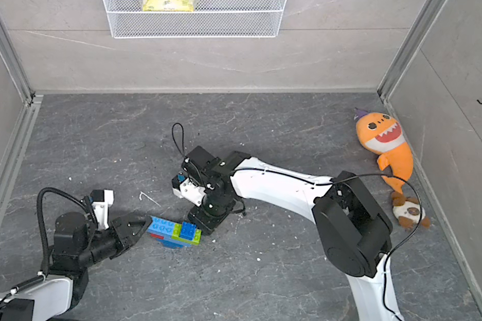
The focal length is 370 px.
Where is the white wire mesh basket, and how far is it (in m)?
(137, 3), 0.907 m
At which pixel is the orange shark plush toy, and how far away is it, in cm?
(382, 135), 101.9 cm
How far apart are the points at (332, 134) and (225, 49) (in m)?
0.413
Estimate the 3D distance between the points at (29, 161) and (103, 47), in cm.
39.7
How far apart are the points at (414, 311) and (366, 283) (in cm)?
38.2
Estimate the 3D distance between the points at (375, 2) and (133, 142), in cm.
77.8
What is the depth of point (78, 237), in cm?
70.7
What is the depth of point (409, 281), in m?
0.858
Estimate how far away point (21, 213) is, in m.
0.971
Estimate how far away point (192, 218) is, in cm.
82.9
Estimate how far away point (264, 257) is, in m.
0.894
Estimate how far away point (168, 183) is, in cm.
101.9
